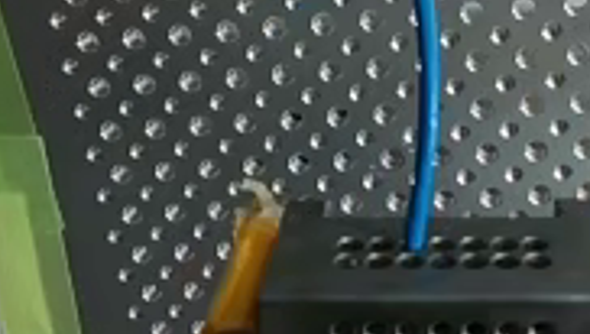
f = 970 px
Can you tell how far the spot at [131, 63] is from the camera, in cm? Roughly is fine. 41 centimeters
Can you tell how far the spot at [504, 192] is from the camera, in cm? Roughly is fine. 40 centimeters
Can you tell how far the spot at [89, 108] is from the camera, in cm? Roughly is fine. 43 centimeters
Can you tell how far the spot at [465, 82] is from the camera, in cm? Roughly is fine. 38 centimeters
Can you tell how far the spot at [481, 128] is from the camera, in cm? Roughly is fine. 39 centimeters
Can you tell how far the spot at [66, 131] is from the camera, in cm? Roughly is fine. 44 centimeters
